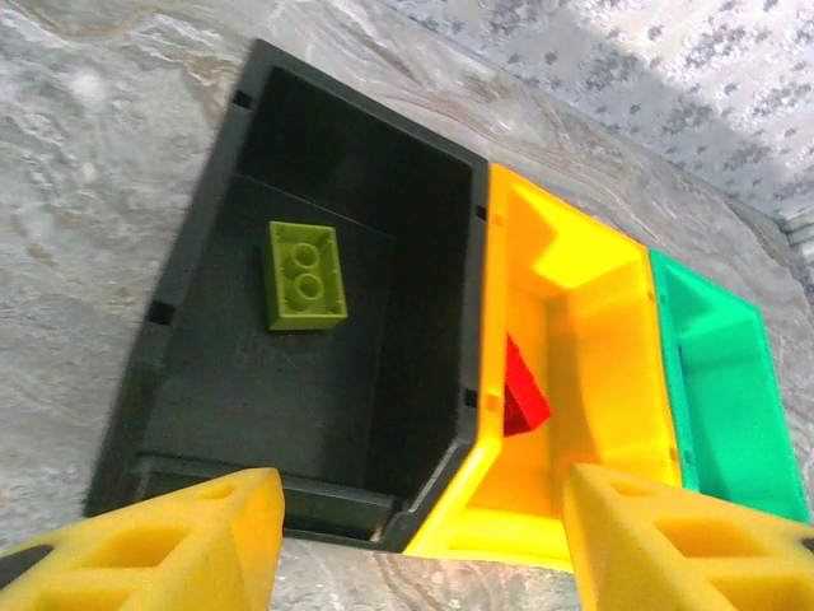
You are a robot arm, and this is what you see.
**Question:** sideways offset the green bin @ (725, 382) vs gripper
**Answer:** 21.4 cm right

**Question:** What's nearer the fingertips, the lime brick @ (303, 275) or the orange-yellow bin @ (611, 369)?
**Answer:** the lime brick

**Question:** Check whether the red brick @ (522, 401) sits less than 30 cm away from the jaw tips.
**Answer:** yes

**Question:** How far laterally do the gripper fingers have to travel to be aligned with the black bin @ (394, 318)?
**Answer:** 1.3 cm left

